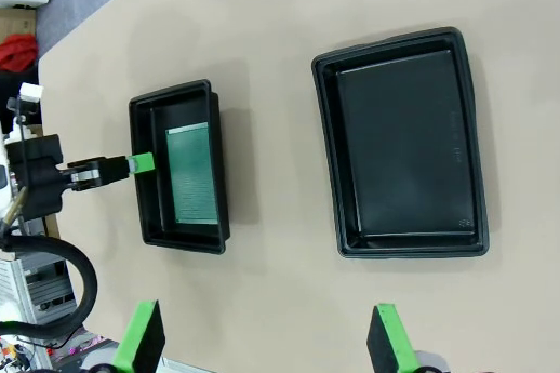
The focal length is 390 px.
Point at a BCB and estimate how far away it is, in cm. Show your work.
Location: (188, 187)
Edges: (186, 126), (197, 223)
Size in pixels = sqrt((197 - 186)^2 + (223 - 126)^2) = 98 px
Physical size ≈ 12.0 cm
Depth = focal length * physical size / size in pixels = 390 * 12.0 / 98 = 47.8 cm
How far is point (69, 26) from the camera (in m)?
2.053
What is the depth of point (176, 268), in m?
0.541
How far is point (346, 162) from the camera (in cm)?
36.1
